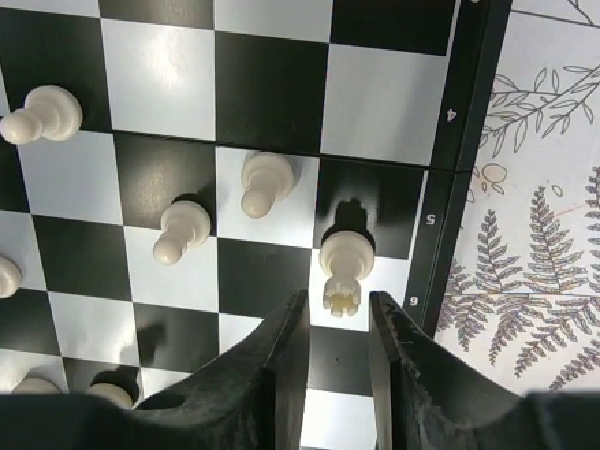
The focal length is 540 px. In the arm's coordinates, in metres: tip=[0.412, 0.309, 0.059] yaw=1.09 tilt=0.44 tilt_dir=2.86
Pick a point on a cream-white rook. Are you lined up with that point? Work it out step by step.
Cream-white rook: at (346, 257)
Going straight down, the gripper lands at: (335, 303)
Offset right in the image ~ 0.002 m
Offset up in the image ~ 0.007 m
Image right, in the arm's axes = (cos(yaw), sin(yaw)) = (cos(1.09), sin(1.09)) = (0.462, 0.887)
Image up, in the arm's axes = (-sin(yaw), cos(yaw)) = (-0.887, 0.462)
Move = offset right * image right + offset up * image up = 0.002 * (0.462, 0.887) + 0.007 * (-0.887, 0.462) = (-0.005, 0.005) m
Goal = tip + move = (0.412, 0.309) + (-0.005, 0.005) = (0.407, 0.314) m
Length of the move = sqrt((-0.005)**2 + 0.005**2) = 0.007 m
Lined up (within 0.02 m)? 0.007 < 0.02, so yes
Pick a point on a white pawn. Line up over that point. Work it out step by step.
White pawn: at (52, 115)
Going straight down, the gripper lands at: (335, 303)
Offset right in the image ~ -0.081 m
Offset up in the image ~ 0.049 m
Image right, in the arm's axes = (cos(yaw), sin(yaw)) = (cos(1.09), sin(1.09)) = (0.462, 0.887)
Image up, in the arm's axes = (-sin(yaw), cos(yaw)) = (-0.887, 0.462)
Move = offset right * image right + offset up * image up = -0.081 * (0.462, 0.887) + 0.049 * (-0.887, 0.462) = (-0.081, -0.049) m
Goal = tip + move = (0.412, 0.309) + (-0.081, -0.049) = (0.331, 0.260) m
Length of the move = sqrt((-0.081)**2 + (-0.049)**2) = 0.095 m
Already lined up (within 0.02 m)? 0.095 >= 0.02, so no
